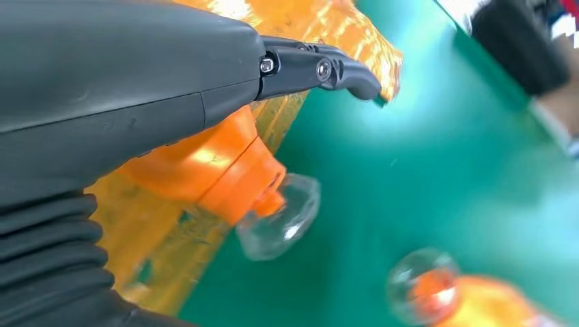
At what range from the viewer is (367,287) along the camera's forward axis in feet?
0.77
